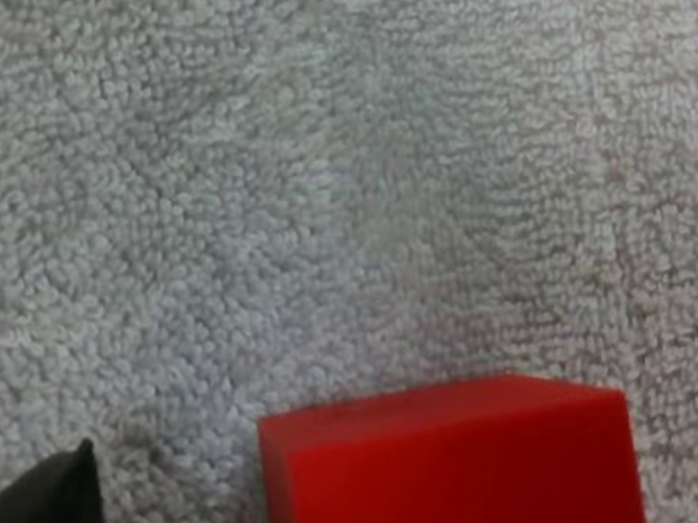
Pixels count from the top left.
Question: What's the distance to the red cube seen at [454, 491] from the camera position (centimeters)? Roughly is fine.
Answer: approx. 10 cm

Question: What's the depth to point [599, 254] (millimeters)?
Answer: approx. 148 mm

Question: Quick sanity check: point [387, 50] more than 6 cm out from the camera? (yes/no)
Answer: yes

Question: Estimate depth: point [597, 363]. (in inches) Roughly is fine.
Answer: approx. 6 in

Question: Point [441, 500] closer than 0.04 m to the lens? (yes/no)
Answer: no

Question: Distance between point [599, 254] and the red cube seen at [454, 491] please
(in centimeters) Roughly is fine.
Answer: approx. 6 cm

